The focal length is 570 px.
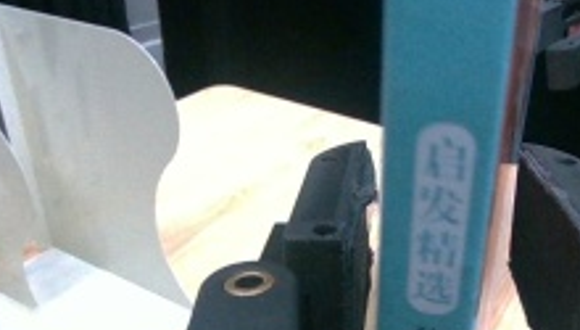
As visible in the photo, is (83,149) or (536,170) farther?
(83,149)

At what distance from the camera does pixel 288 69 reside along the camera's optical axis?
4.571ft

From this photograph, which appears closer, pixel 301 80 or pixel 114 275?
pixel 114 275

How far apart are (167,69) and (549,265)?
1518 mm

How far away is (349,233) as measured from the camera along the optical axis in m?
0.08

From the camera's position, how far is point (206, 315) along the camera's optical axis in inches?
2.63

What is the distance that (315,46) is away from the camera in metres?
1.33

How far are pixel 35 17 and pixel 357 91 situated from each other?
3.269 ft

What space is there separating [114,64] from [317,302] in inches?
10.67

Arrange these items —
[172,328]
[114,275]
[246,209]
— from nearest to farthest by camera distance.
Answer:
[172,328]
[114,275]
[246,209]

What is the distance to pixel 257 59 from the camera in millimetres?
1437

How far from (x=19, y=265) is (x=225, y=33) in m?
1.15

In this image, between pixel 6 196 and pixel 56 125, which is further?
pixel 56 125

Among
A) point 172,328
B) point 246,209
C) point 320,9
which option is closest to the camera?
point 172,328

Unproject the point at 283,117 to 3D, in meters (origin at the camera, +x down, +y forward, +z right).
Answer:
(-0.051, 0.638, -0.004)

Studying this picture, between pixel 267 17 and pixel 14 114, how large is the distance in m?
1.05

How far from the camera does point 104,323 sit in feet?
1.21

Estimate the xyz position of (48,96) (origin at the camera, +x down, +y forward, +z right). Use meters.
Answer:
(-0.040, 0.366, -0.139)

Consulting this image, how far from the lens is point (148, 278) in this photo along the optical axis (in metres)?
0.39

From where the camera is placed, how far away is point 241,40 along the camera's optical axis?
1.45 meters

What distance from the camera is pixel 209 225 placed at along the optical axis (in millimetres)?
460

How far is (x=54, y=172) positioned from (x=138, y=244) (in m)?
0.07

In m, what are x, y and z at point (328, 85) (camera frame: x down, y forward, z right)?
(-0.183, 1.337, 0.094)
